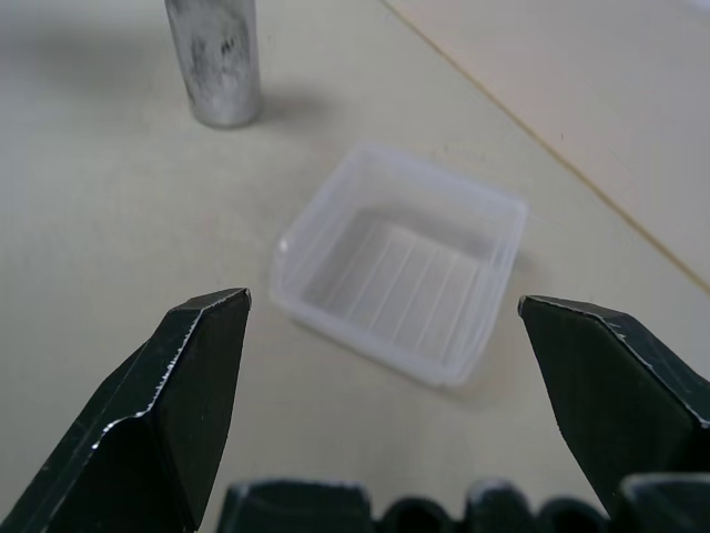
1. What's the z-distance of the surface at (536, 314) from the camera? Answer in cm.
9.6cm.
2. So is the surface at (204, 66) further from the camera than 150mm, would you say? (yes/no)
Yes.
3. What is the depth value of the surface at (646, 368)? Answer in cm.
6.4cm.
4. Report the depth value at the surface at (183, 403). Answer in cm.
6.5cm.
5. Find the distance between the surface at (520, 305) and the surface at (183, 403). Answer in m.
0.077m.
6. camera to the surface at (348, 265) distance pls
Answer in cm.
26.5cm.
